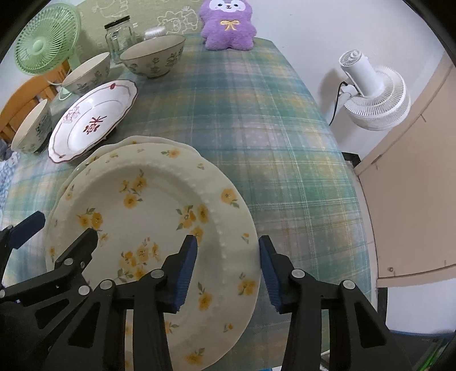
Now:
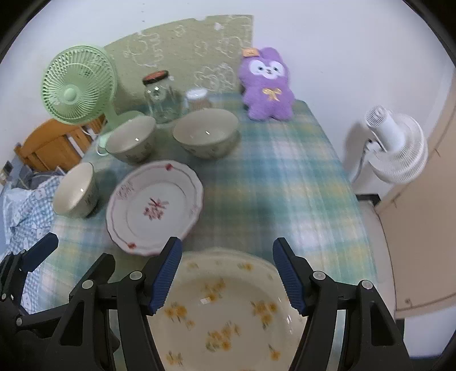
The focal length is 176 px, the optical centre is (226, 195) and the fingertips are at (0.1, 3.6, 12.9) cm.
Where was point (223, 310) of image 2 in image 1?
[142, 219]
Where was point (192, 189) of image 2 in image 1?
[127, 97]
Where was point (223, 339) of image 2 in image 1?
[138, 265]
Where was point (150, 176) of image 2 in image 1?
[96, 98]
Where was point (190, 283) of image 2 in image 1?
[106, 178]
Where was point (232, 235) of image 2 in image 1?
[162, 134]
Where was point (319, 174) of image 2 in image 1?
[275, 87]
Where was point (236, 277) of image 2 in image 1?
[158, 166]
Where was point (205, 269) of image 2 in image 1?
[124, 158]
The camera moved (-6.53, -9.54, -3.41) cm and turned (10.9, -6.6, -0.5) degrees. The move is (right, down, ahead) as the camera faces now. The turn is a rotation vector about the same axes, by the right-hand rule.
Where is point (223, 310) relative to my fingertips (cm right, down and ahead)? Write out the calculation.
In image 1: (142, 219)
Lens distortion: too large to triangulate
Estimated depth ≈ 18.3 cm
Right of the camera ≈ -0.4 cm
Down from the camera ≈ 14.0 cm
Offset = (right, down, depth) - fingertips = (-0.4, 14.0, 18.3) - (0.1, 3.6, 12.9) = (-0.5, 10.4, 5.4) cm
Between the fingers? no
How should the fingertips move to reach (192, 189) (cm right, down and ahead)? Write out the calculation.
In image 1: (127, 97)
Lens distortion: too large to triangulate
Estimated depth ≈ 27.6 cm
Right of the camera ≈ -5.5 cm
Down from the camera ≈ -0.9 cm
Offset = (right, down, depth) - fingertips = (-5.5, -0.9, 27.6) - (0.1, 3.6, 12.9) = (-5.6, -4.5, 14.7) cm
Between the fingers? no
